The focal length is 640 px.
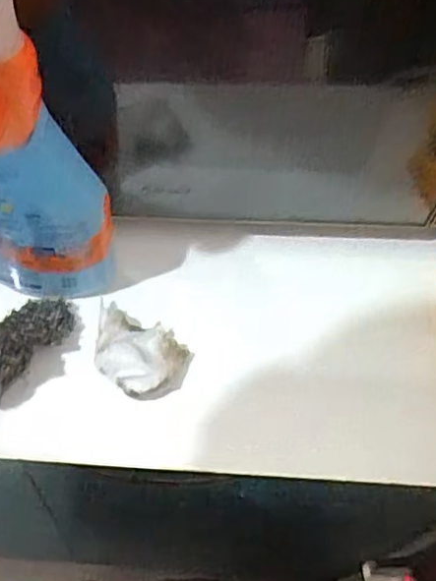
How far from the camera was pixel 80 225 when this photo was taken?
0.374 meters

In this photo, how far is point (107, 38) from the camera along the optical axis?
0.382 metres

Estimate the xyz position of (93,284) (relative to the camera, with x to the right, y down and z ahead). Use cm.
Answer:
(-8.9, -0.4, 44.9)

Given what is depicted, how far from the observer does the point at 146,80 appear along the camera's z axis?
60.2cm

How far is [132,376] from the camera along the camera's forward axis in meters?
0.405

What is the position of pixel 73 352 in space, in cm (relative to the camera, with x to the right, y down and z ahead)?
(-10.0, 4.3, 43.2)

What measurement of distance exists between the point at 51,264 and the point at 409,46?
499 millimetres

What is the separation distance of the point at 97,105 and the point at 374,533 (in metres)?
0.529

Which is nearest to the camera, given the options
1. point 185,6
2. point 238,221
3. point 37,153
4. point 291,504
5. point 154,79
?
point 37,153

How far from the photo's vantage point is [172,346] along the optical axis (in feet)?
1.403

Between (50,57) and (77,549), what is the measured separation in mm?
549

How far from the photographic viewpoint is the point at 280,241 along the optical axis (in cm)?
50.8

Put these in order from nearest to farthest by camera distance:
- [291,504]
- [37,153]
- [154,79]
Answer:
[37,153], [154,79], [291,504]

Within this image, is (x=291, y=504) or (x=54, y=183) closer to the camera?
(x=54, y=183)

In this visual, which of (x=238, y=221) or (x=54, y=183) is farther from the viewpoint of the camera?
(x=238, y=221)

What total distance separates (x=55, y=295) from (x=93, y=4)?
195mm

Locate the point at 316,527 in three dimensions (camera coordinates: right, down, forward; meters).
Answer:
(0.105, 0.257, 0.705)

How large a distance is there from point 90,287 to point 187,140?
0.177 meters

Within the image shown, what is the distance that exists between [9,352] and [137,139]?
0.255m

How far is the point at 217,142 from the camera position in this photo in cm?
55.2

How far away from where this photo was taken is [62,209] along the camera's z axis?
1.177ft

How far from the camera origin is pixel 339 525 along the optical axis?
701 millimetres
